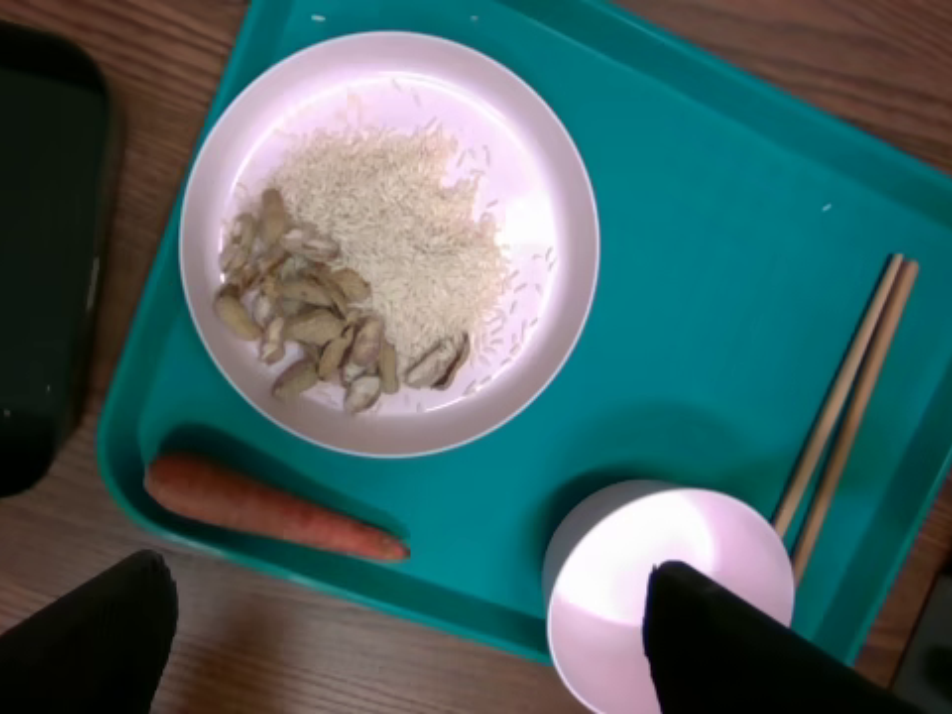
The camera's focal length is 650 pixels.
Question: How much does the wrist need to advance for the fingertips to be even with the carrot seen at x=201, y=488? I need it in cm. Roughly is fine. Tell me briefly.
Answer: Approximately 16 cm.

Question: Determine if the end effector, advanced 40 cm along its pointing direction, would still be short of the round white plate seen at x=399, y=80.
Answer: Nope.

Question: Which way to the carrot from the tool tip, left or right? Answer in a sentence.
Answer: For the carrot, it's left.

